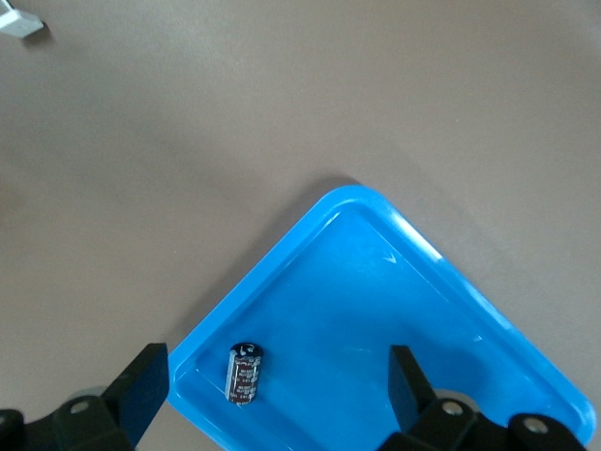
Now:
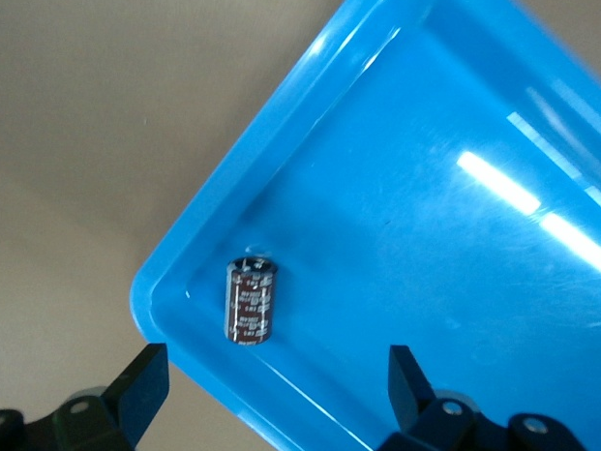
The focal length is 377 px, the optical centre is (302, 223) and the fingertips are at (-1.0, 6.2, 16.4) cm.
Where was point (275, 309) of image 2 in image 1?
[261, 380]
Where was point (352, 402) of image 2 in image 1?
[313, 443]
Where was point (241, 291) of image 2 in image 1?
[240, 369]
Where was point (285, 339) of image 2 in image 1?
[267, 400]
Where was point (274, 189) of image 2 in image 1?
[263, 299]
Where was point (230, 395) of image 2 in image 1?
[229, 440]
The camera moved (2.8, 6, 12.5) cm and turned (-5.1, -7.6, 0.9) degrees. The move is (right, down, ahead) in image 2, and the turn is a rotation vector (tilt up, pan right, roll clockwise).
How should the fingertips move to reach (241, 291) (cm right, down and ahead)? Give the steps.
Match in image 1: (240, 369)
Lens distortion: small
With the camera's turn undone = (240, 369) rotated by (5.1, 7.6, -0.9) degrees = (294, 331)
Shift in x = 294 - 241 = 53 px
Pixels from centre = 294 - 302 = -8 px
Depth = (focal length * move right - pixels from centre * move ahead) / shift = (377 * 2.8 - (-8) * 12.5) / 53 = (1055.6 - (-100)) / 53 = 1155.6 / 53 = 21.8 cm
Right of the camera = (x - centre x) * depth / focal length = (241 - 302) * 21.8 / 377 = -3.5 cm
Down from the camera = (y - centre y) * depth / focal length = (291 - 223) * 21.8 / 377 = 3.9 cm
From the fingertips = (right, down, depth) - fingertips = (-3.5, 3.9, 21.8) - (-1.0, 6.2, 16.4) = (-2.5, -2.3, 5.4) cm
Between the fingers? no
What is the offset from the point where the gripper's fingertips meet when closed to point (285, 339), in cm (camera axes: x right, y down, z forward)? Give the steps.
Match in image 1: (267, 400)
Lens distortion: small
With the camera's turn undone = (267, 400) rotated by (5.1, 7.6, -0.9) degrees = (320, 360)
Shift in x = 320 - 285 = 35 px
Pixels from centre = 320 - 302 = 18 px
Depth = (focal length * move right - pixels from centre * move ahead) / shift = (377 * 2.8 - 18 * 12.5) / 35 = (1055.6 - 225) / 35 = 830.6 / 35 = 23.7 cm
Right of the camera = (x - centre x) * depth / focal length = (285 - 302) * 23.7 / 377 = -1.1 cm
Down from the camera = (y - centre y) * depth / focal length = (339 - 223) * 23.7 / 377 = 7.3 cm
From the fingertips = (right, down, depth) - fingertips = (-1.1, 7.3, 23.7) - (-1.0, 6.2, 16.4) = (-0.1, 1.1, 7.3) cm
Between the fingers? no
